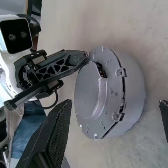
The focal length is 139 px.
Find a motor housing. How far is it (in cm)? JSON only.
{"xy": [131, 101], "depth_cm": 10.7}
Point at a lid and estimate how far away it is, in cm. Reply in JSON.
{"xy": [104, 91], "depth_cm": 11.6}
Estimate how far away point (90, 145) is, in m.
0.187
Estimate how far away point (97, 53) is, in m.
0.137
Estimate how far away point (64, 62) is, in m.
0.156
